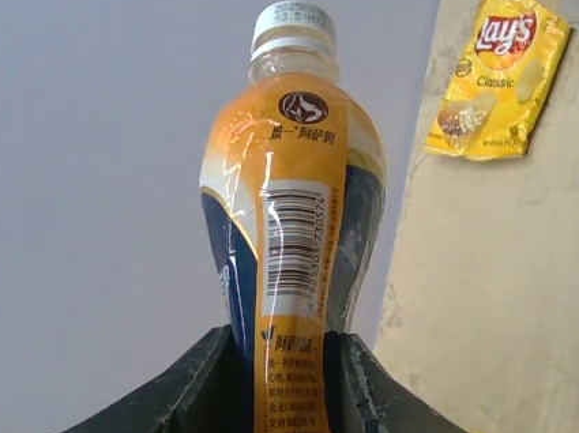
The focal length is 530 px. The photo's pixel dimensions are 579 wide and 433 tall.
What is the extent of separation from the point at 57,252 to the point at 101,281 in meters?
0.06

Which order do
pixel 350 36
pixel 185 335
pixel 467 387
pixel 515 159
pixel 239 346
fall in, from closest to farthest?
pixel 239 346 → pixel 467 387 → pixel 515 159 → pixel 185 335 → pixel 350 36

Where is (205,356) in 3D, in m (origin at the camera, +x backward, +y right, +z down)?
(-0.118, -0.019, 0.031)

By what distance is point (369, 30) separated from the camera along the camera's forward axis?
2.692 ft

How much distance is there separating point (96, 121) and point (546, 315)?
0.54 m

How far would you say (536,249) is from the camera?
0.52 metres

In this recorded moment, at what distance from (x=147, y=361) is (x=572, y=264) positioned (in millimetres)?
486

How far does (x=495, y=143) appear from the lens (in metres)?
0.60

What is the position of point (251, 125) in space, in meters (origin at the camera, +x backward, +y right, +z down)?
(-0.148, -0.010, -0.024)

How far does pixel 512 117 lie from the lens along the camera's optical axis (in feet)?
1.94

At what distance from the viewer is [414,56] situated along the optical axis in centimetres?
84.7

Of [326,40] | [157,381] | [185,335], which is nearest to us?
[157,381]

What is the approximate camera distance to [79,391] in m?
0.61

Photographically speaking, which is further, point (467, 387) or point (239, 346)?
point (467, 387)

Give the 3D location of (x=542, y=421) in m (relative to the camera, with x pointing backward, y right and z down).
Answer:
(-0.455, 0.229, 0.185)

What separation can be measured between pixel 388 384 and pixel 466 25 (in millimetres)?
776

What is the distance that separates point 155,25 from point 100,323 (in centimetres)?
37.4

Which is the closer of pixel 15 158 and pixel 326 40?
pixel 326 40

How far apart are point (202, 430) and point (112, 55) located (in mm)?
636

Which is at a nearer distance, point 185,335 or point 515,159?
point 515,159

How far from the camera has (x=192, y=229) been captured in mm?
681

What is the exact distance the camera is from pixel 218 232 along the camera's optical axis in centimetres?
14.3

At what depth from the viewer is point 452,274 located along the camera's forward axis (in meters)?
0.63
